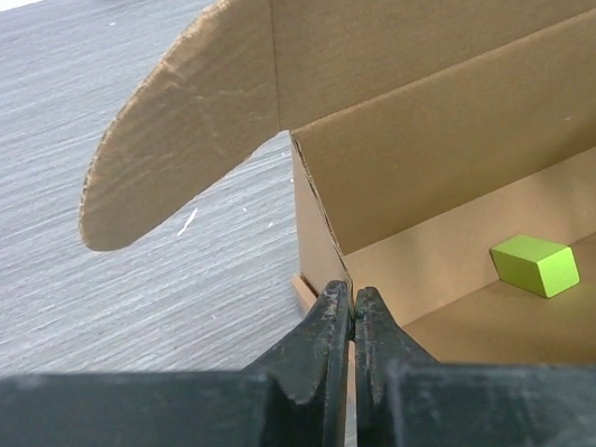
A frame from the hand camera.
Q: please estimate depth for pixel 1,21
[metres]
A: 0.520 m
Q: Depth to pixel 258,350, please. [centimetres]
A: 31.2 cm
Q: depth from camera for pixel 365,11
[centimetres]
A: 11.9 cm
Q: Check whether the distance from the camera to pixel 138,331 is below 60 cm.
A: yes
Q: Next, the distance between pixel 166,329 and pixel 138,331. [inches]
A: 0.7 in
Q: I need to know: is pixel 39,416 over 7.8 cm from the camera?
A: no
